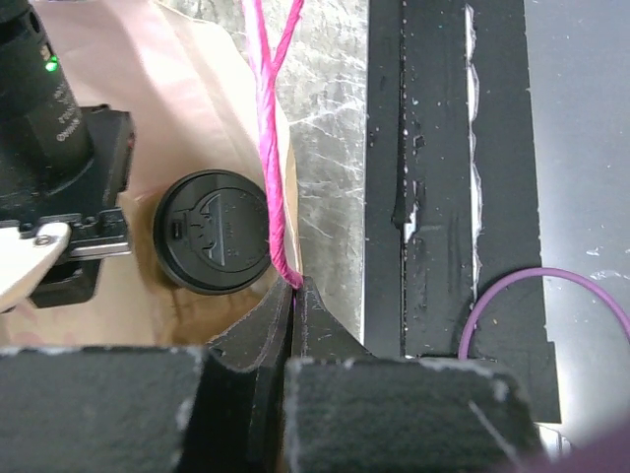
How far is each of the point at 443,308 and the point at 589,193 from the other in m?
0.163

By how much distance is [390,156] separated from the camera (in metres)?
0.383

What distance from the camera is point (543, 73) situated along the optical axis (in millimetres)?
358

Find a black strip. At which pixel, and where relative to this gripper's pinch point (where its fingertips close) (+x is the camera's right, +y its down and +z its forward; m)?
(443,177), offset (0.130, -0.076, 0.217)

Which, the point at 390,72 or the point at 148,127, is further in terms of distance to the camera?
the point at 390,72

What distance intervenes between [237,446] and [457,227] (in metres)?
0.337

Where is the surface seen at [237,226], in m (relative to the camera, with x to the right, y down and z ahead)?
(-0.052, -0.009, 0.265)

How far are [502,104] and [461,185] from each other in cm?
8.7

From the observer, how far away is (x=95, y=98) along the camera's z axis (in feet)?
0.724

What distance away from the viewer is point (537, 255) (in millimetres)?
338

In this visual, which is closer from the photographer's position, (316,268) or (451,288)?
(451,288)

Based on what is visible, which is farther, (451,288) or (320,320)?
(451,288)

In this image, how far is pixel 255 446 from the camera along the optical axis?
6.3 centimetres

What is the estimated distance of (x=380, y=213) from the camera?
0.379m

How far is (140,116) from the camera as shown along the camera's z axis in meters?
0.240

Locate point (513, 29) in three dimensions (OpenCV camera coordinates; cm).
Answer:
(19.4, -20.3, 37.0)

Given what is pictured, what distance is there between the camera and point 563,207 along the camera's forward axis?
33.9cm

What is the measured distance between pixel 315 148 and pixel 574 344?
29.6 cm
